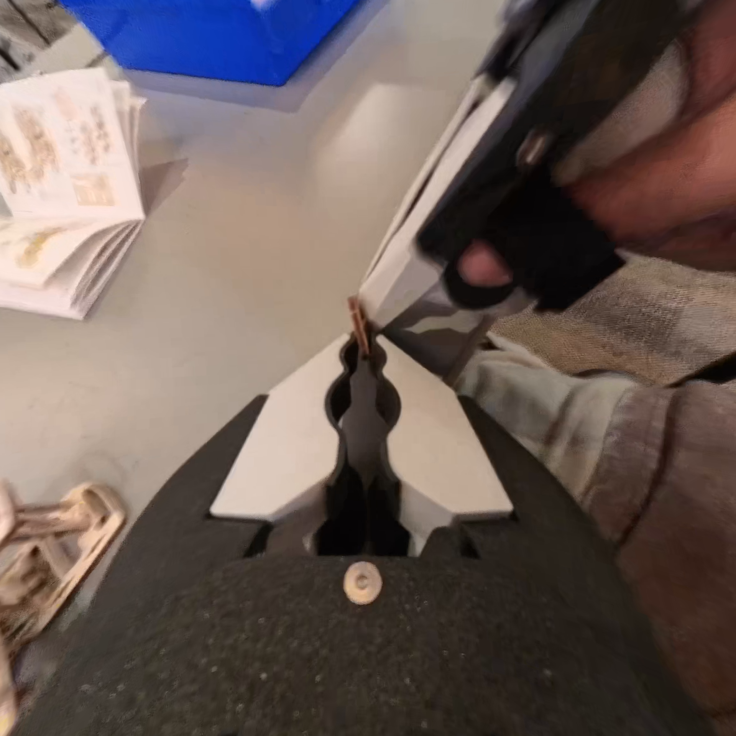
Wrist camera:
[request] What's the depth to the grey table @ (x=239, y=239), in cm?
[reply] roughly 20.9 cm
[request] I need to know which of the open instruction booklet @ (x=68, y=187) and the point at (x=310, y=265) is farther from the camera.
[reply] the open instruction booklet @ (x=68, y=187)
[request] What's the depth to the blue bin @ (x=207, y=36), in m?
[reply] roughly 0.257 m
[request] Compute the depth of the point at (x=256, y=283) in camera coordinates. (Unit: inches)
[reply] roughly 7.5 in
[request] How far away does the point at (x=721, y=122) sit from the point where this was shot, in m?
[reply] roughly 0.067 m
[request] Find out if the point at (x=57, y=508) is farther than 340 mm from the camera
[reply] no
